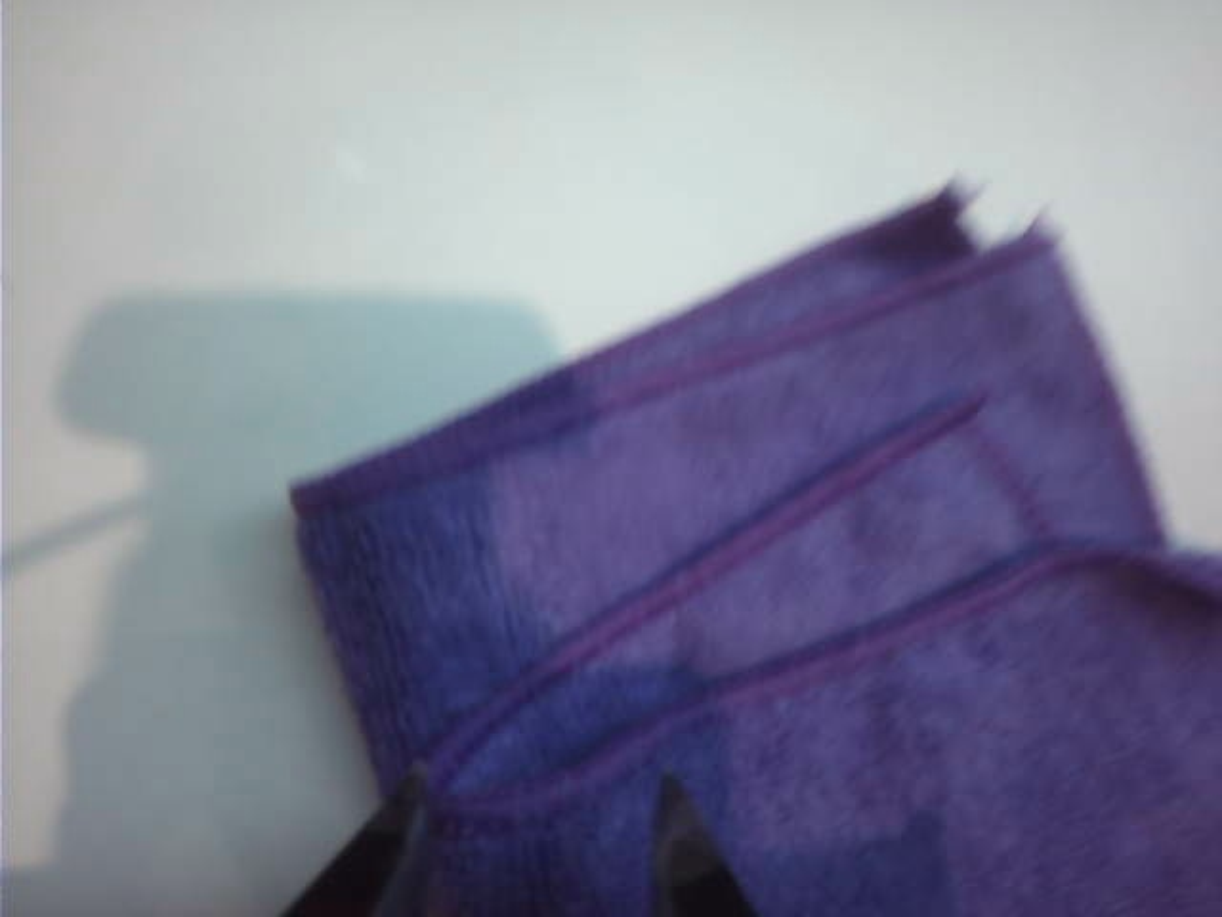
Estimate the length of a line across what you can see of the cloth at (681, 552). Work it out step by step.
Physical size ~ 16.1 cm
Opposite edges: (300, 552), (1180, 552)
Size in pixels = 1180 - 300 = 880 px
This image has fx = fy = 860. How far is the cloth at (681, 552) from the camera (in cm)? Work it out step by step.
Depth = focal length * physical size / size in pixels = 860 * 16.1 / 880 = 15.7 cm
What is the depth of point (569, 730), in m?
0.14
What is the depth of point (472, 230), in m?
0.15
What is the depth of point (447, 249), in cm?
15.1
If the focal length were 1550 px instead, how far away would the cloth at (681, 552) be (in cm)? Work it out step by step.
Depth = focal length * physical size / size in pixels = 1550 * 16.1 / 880 = 28.4 cm
